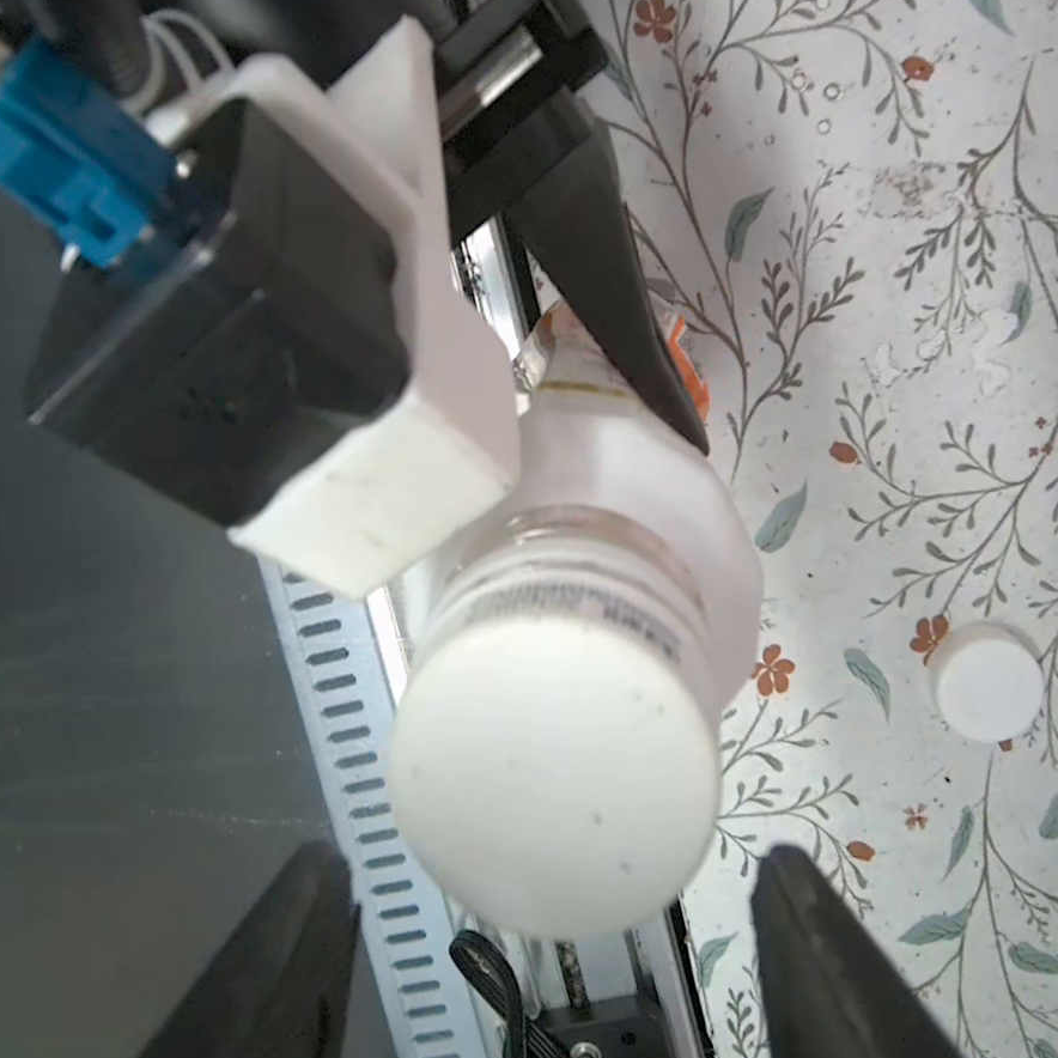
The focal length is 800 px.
true width of the white cap at (x=986, y=670):
4.1 centimeters
the white cap at (x=986, y=670) to the bottle at (x=588, y=630) dist:
28.1 centimeters
nearer of the white cap at (x=986, y=670) and the bottle at (x=588, y=630):
the bottle
